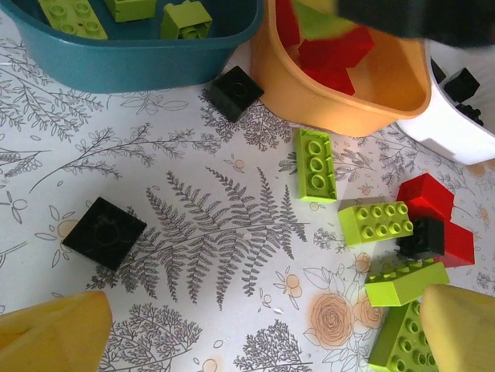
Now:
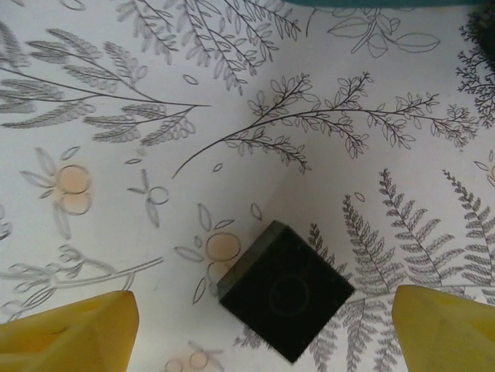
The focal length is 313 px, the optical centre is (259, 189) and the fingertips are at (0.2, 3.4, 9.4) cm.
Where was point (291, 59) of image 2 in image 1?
[100, 121]
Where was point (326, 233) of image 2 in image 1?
[138, 211]
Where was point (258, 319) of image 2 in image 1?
[89, 249]
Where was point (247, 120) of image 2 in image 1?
[76, 155]
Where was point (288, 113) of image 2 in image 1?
[102, 148]
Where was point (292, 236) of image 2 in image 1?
[103, 202]
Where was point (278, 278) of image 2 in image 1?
[98, 225]
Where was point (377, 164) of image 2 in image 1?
[164, 169]
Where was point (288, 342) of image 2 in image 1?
[110, 259]
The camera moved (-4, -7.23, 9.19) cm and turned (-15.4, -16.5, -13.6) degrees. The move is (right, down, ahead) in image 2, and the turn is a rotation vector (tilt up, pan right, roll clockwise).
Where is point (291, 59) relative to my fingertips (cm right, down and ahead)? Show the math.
Match in image 1: (100, 121)
Lens distortion: small
Without the rotation = (100, 121) rotated by (15.4, 16.5, 13.6) degrees = (220, 10)
Disparity in x = 220 − 291 = -71 px
Pixels from centre = 220 − 259 = -39 px
Depth = (focal length × move right − pixels from centre × move ahead) ÷ disparity = (313 × (-4) − (-39) × 9.19) ÷ (-71) = (-1252 − (-358.41)) ÷ (-71) = -893.59 ÷ (-71) = 12.6 cm
Right of the camera = (x − centre x) × depth ÷ focal length = (291 − 259) × 12.6 ÷ 313 = 1.3 cm
Down from the camera = (y − centre y) × depth ÷ focal length = (59 − 189) × 12.6 ÷ 313 = -5.2 cm
From the fingertips = (right, down, depth) − fingertips = (1.3, -5.2, 12.6) − (0.2, 3.4, 9.4) = (1.1, -8.6, 3.2) cm
Between the fingers? no
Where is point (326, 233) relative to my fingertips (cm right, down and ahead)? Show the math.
Match in image 1: (138, 211)
Lens distortion: small
Without the rotation = (138, 211) rotated by (15.4, 16.5, 13.6) degrees = (240, 110)
Disparity in y = 110 − 233 = -123 px
Pixels from centre = 110 − 189 = -79 px
Depth = (focal length × move down − pixels from centre × move ahead) ÷ disparity = (313 × (-7.23) − (-79) × 9.19) ÷ (-123) = (-2262.99 − (-726.01)) ÷ (-123) = -1536.98 ÷ (-123) = 12.5 cm
Right of the camera = (x − centre x) × depth ÷ focal length = (326 − 259) × 12.5 ÷ 313 = 2.7 cm
Down from the camera = (y − centre y) × depth ÷ focal length = (233 − 189) × 12.5 ÷ 313 = 1.8 cm
From the fingertips = (right, down, depth) − fingertips = (2.7, 1.8, 12.5) − (0.2, 3.4, 9.4) = (2.5, -1.6, 3.1) cm
Between the fingers? no
